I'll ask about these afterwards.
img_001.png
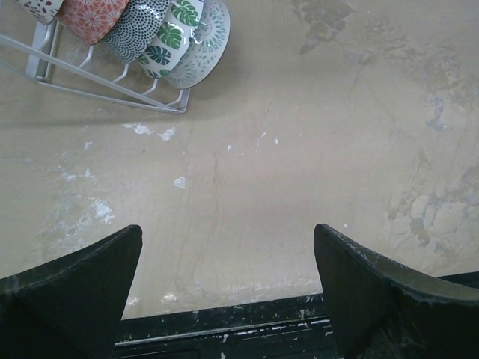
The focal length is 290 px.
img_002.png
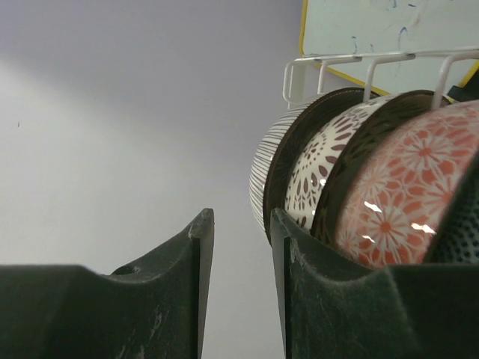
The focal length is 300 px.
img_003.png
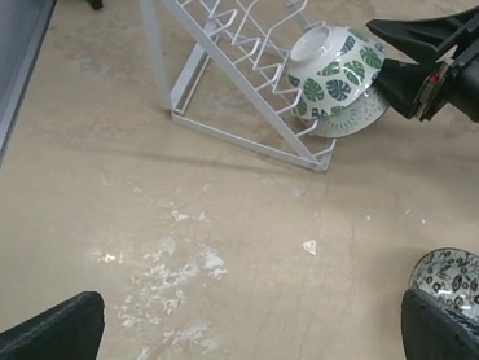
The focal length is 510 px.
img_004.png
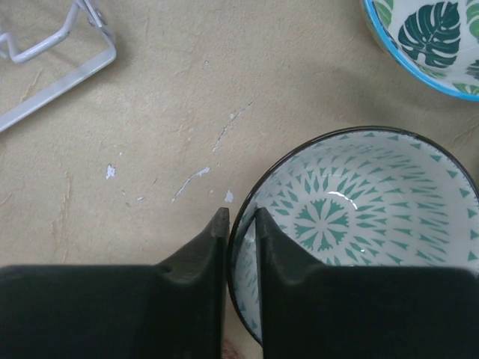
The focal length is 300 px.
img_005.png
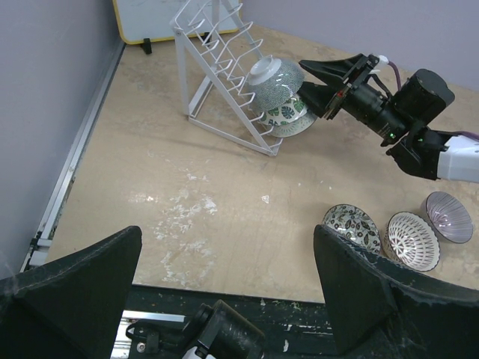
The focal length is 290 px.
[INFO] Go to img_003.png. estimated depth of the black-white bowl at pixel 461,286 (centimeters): 51.1
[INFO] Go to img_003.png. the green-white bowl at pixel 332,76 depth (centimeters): 52.6
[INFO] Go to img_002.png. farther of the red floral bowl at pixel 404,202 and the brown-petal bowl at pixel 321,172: brown-petal bowl
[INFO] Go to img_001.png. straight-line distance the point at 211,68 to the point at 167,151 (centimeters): 13.4
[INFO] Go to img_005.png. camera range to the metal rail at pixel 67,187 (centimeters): 48.9
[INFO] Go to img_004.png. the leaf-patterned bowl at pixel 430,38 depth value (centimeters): 15.6
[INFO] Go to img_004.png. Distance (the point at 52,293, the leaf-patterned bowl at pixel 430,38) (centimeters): 19.5
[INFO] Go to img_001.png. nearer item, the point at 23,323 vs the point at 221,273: point at 23,323
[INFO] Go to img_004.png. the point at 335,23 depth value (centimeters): 16.1
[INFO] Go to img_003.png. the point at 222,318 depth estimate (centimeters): 50.0
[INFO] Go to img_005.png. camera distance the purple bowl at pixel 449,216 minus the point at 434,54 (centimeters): -23.7
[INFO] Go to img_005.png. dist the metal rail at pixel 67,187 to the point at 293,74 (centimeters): 43.8
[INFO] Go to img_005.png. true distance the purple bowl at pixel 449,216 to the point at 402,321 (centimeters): 68.8
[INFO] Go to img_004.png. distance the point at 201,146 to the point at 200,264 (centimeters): 10.2
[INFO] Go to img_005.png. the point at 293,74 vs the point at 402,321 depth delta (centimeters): 44.8
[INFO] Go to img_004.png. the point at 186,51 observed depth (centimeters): 15.9
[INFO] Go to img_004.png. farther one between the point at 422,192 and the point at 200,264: point at 422,192
